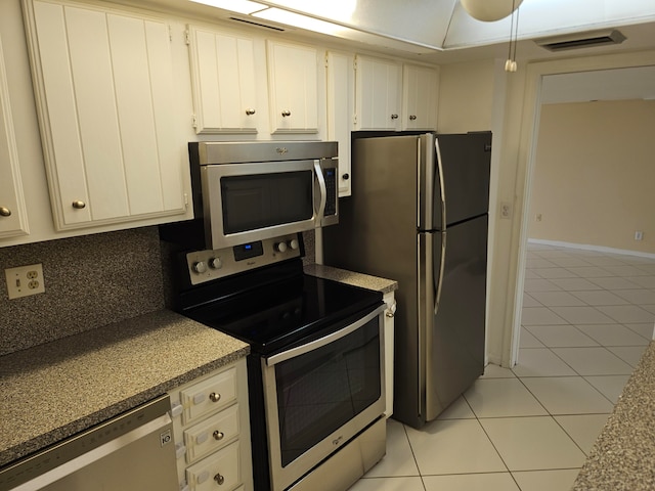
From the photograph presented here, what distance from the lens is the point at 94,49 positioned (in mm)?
1419

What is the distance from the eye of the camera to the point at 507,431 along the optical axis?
2.62 meters

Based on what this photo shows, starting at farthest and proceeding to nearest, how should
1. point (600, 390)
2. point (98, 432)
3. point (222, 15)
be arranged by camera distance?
1. point (600, 390)
2. point (222, 15)
3. point (98, 432)

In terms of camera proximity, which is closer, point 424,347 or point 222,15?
point 222,15

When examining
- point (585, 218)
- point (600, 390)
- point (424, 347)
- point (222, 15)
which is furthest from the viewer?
point (585, 218)

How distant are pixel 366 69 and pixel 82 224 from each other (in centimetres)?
164

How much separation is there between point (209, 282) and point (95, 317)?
1.56 ft

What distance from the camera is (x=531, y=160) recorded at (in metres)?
3.03

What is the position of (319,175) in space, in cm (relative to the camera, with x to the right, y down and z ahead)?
(-4, -32, 211)

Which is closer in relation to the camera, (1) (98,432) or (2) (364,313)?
(1) (98,432)

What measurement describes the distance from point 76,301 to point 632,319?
175 inches

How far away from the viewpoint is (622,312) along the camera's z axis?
430cm

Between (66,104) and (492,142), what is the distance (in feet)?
8.14

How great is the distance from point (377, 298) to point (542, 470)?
48.2 inches

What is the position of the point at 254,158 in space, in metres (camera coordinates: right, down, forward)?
(-0.29, -0.35, 1.83)

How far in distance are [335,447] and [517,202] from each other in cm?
200

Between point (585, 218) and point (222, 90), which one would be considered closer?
point (222, 90)

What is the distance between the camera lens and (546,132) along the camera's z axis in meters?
6.82

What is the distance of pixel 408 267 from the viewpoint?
2434mm

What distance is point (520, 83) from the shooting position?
2.97 metres

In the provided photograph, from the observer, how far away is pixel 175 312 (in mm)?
1999

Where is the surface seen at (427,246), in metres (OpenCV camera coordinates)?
(0.51, 0.00, 2.35)

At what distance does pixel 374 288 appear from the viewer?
7.58 ft
